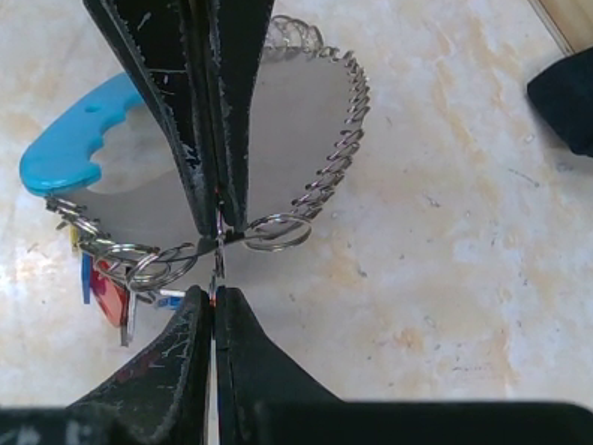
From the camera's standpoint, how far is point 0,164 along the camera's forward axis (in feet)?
0.848

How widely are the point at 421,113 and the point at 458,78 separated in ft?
0.100

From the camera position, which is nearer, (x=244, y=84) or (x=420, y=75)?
(x=244, y=84)

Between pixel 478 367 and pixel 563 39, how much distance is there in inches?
7.32

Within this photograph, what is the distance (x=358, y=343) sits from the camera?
29.1cm

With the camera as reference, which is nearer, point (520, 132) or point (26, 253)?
point (26, 253)

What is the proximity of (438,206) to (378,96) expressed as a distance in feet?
0.212

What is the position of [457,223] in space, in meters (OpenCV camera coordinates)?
(0.082, 0.001, 0.314)

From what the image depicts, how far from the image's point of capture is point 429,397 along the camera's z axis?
0.975ft

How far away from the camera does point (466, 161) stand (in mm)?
320

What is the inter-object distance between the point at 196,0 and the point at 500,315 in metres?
0.251

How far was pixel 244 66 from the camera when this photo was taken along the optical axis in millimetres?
126

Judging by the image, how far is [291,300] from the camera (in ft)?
0.937

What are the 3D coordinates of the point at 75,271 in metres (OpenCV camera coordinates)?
(-0.102, 0.023, 0.261)

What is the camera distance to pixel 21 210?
0.848 feet

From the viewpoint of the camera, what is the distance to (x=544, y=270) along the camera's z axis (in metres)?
0.323

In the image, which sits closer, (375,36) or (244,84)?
(244,84)
